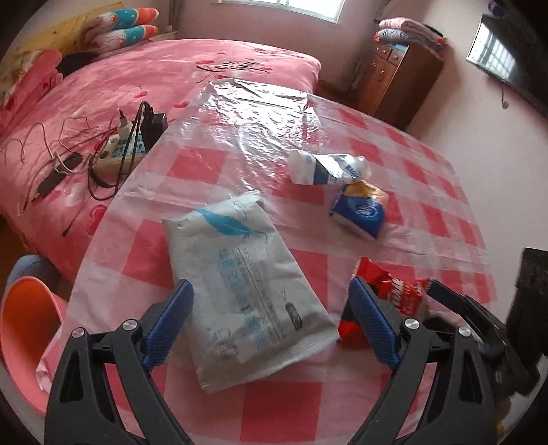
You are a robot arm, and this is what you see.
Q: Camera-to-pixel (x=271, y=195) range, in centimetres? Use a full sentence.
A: Pixel (x=271, y=195) sits 20.9cm from the camera.
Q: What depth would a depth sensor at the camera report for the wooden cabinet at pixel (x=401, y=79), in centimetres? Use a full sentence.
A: The wooden cabinet at pixel (x=401, y=79) has a depth from the camera of 99.9cm.
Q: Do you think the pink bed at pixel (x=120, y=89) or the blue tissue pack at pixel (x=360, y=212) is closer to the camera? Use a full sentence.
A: Out of the pink bed at pixel (x=120, y=89) and the blue tissue pack at pixel (x=360, y=212), closest to the camera is the blue tissue pack.
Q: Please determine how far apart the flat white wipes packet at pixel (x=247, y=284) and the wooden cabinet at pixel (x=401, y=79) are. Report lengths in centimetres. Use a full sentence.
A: Going straight from the flat white wipes packet at pixel (x=247, y=284) to the wooden cabinet at pixel (x=401, y=79) covers 165.6cm.
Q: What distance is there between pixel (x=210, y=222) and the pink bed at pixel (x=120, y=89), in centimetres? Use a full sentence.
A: Between pixel (x=210, y=222) and the pink bed at pixel (x=120, y=89), the distance is 80.0cm.
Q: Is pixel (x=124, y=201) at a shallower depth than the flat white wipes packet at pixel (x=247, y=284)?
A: Nope.
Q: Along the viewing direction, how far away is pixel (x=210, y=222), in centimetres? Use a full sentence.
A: Pixel (x=210, y=222) is at a depth of 14.4cm.
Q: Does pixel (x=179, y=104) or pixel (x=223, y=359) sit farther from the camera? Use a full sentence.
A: Of the two, pixel (x=179, y=104) and pixel (x=223, y=359), the farther is pixel (x=179, y=104).
